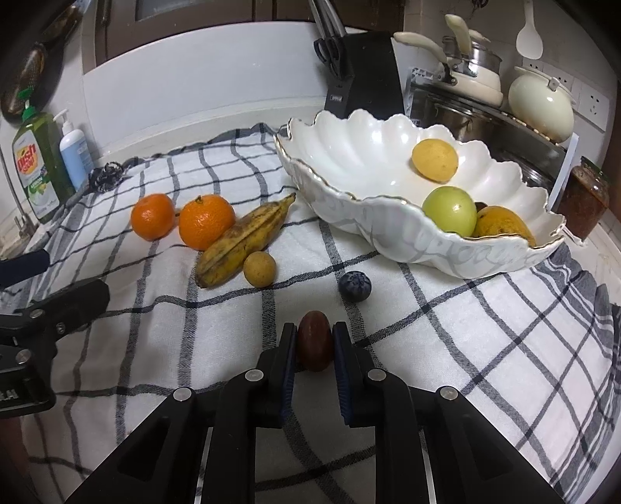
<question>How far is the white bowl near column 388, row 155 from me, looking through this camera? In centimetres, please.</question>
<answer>about 28.7 centimetres</answer>
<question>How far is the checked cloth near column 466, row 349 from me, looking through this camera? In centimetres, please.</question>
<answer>about 12.4 centimetres</answer>
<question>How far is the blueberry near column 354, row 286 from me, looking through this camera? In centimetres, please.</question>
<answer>about 14.3 centimetres</answer>
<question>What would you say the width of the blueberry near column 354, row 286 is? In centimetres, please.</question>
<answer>about 2.0 centimetres</answer>
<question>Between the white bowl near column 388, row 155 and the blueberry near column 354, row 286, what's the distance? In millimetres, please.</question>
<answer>about 229 millimetres</answer>
